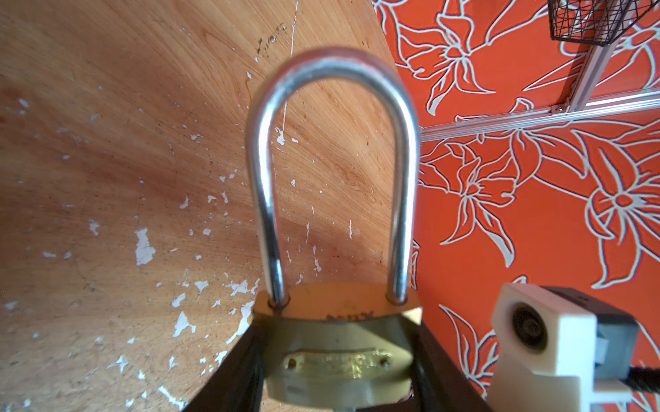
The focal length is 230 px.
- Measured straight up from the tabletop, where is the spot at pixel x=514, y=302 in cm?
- Approx. 18.3 cm.
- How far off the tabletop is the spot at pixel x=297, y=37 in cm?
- Approx. 0.0 cm.
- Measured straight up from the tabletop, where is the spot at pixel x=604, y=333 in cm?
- Approx. 21.2 cm.
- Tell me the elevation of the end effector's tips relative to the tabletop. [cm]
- Approx. 11.7 cm.
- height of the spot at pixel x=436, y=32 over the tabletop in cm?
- Approx. 9.6 cm.
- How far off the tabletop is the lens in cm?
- Approx. 17.0 cm.
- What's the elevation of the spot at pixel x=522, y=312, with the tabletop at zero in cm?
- Approx. 18.5 cm.
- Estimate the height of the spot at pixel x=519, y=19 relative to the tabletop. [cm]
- Approx. 24.3 cm.
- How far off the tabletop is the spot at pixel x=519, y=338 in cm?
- Approx. 18.4 cm.
